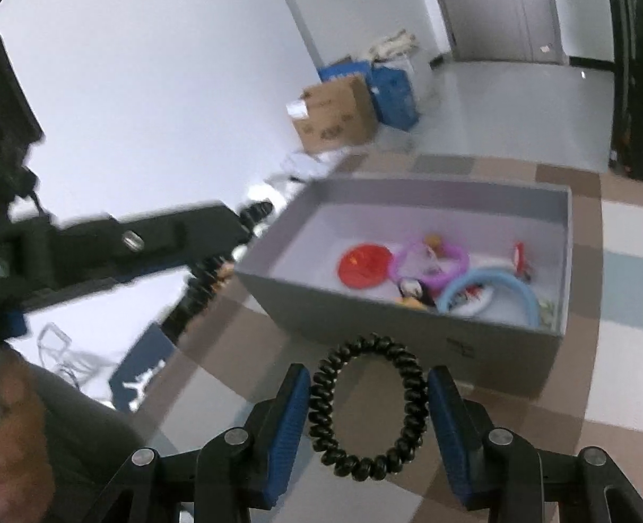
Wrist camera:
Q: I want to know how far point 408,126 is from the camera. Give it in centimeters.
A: Around 132.0 cm
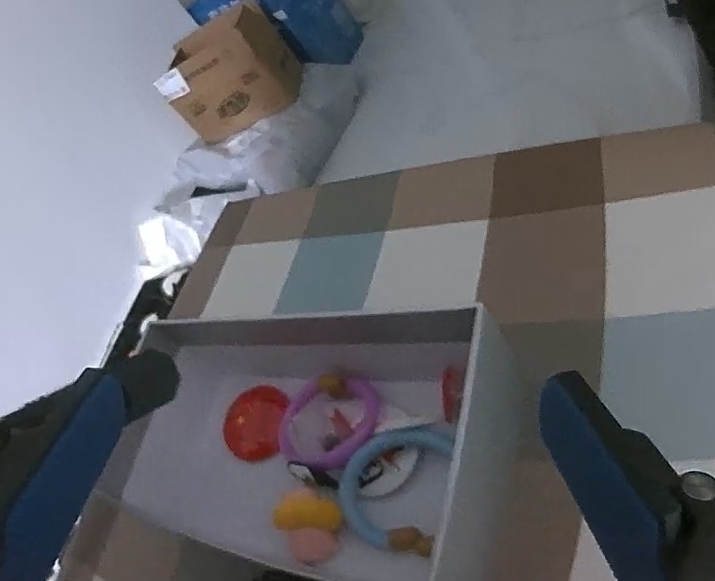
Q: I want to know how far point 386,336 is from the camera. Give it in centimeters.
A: Around 20.3 cm
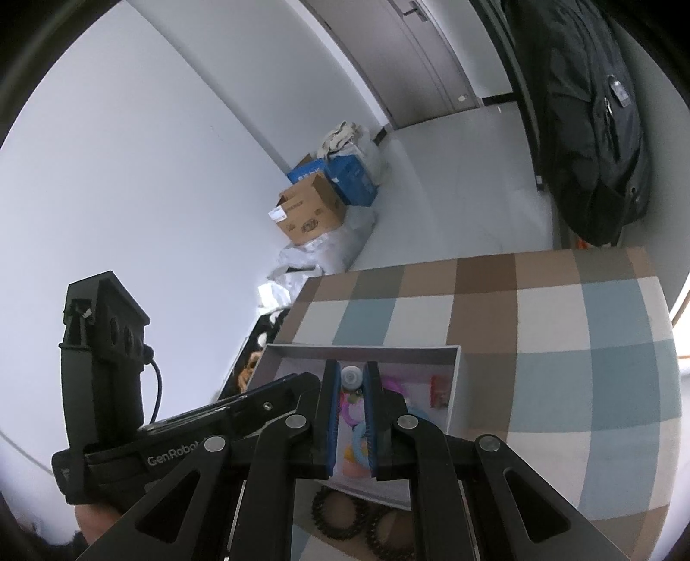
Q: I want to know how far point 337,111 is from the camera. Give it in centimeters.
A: Around 158.3 cm
